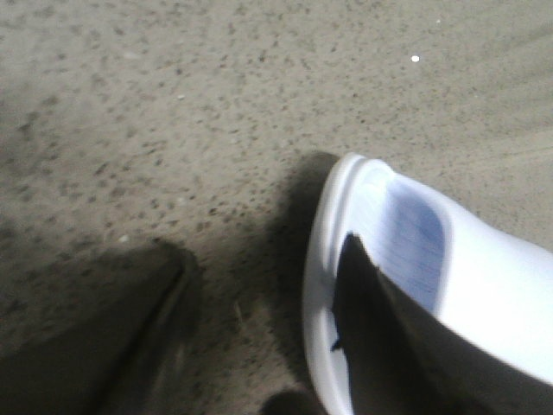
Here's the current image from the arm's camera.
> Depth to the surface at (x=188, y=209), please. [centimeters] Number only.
13.4
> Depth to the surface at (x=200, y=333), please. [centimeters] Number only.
12.9
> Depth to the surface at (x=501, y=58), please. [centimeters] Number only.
34.2
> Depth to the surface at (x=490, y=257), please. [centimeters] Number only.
16.0
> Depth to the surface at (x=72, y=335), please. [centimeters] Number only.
7.5
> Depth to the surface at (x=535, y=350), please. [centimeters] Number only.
16.7
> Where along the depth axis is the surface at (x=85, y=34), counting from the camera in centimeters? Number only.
12.1
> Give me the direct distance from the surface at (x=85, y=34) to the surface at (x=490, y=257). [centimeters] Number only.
15.6
